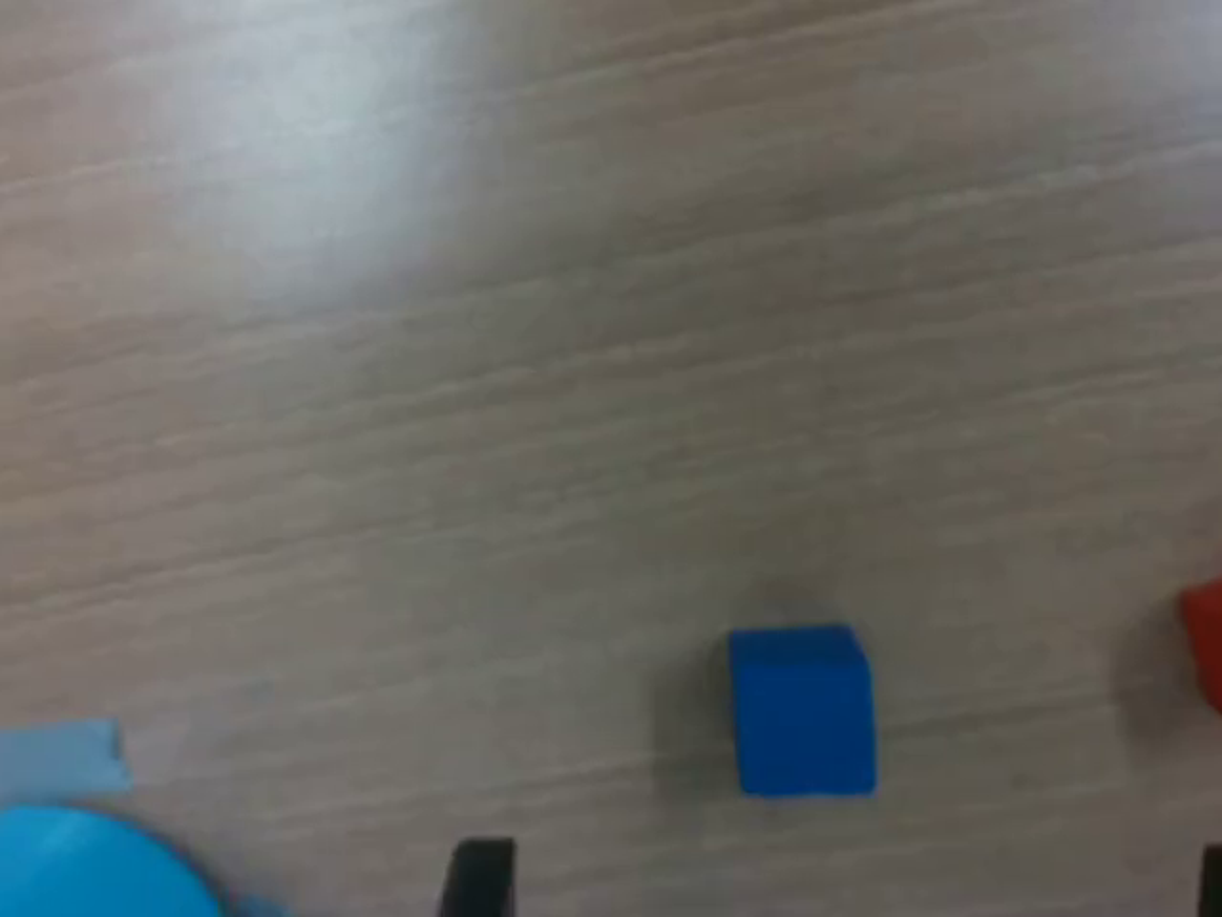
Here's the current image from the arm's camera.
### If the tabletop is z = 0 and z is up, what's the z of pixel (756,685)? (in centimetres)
2.6 cm

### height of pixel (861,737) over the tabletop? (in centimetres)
2.9 cm

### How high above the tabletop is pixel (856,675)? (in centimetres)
2.7 cm

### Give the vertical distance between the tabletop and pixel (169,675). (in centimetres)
0.0 cm

